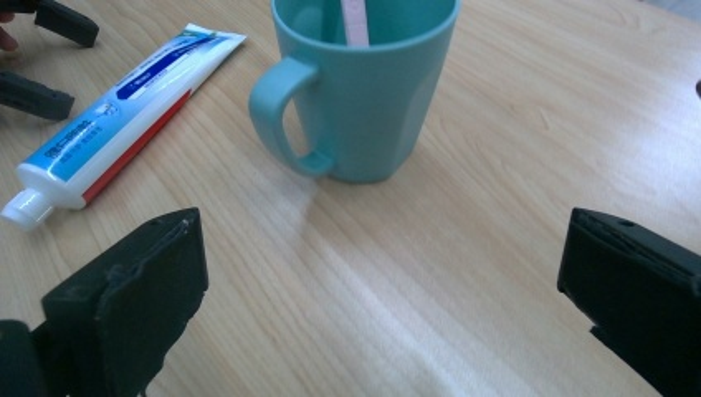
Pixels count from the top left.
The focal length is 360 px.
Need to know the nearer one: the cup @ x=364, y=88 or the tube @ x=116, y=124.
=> the cup
